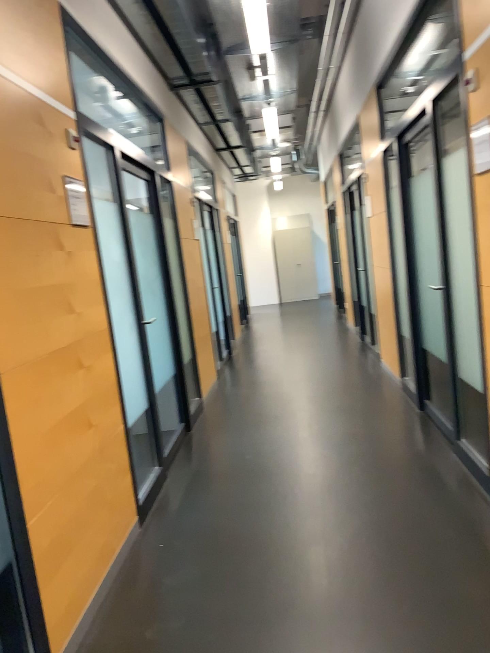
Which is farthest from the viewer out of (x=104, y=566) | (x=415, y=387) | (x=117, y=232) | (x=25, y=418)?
(x=415, y=387)

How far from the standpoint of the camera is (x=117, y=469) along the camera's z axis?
2637 mm

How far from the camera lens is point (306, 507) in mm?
2838

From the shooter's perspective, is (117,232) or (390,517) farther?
(117,232)

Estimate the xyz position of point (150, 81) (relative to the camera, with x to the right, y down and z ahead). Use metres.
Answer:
(-0.73, -1.87, 4.18)

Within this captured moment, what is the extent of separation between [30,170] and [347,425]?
9.37 ft

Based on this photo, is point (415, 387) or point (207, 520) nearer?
point (207, 520)

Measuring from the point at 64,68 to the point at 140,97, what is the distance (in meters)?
1.75

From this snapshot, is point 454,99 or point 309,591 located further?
point 454,99

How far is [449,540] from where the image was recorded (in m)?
2.39

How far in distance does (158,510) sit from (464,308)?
1987mm

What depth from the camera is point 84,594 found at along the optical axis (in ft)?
6.98

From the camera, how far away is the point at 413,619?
1.93 m

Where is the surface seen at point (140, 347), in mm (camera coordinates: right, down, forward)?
(-649, 137, 3346)

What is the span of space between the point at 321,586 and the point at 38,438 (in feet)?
4.08

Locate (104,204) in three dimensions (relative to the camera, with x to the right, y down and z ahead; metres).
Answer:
(-0.78, -0.67, 3.02)

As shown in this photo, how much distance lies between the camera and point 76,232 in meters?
2.43

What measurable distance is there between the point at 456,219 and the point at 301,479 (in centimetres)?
169

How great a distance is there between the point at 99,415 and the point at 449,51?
2479mm

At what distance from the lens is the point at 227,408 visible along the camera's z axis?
4.89m

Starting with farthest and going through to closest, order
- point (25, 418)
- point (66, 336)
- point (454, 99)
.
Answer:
point (454, 99), point (66, 336), point (25, 418)

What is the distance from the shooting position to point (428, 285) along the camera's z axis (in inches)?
147

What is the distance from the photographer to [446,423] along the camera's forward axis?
3.40m
